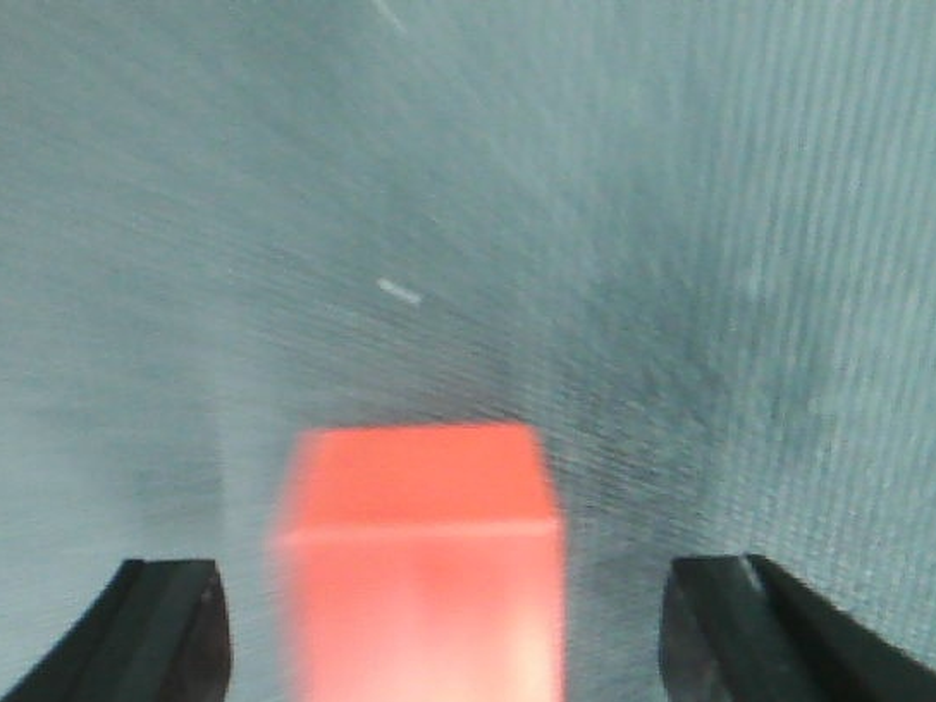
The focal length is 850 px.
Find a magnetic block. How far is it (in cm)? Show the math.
Pixel: (422, 546)
Edges: (286, 597), (561, 587)
Span in pixels = sqrt((561 - 286)**2 + (597 - 587)**2) = 275 px
Physical span ~ 3.6 cm
Depth = focal length * physical span / span in pixels = 850 * 3.6 / 275 = 11.1 cm
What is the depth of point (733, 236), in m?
0.131
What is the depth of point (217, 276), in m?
0.136
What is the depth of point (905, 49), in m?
0.122
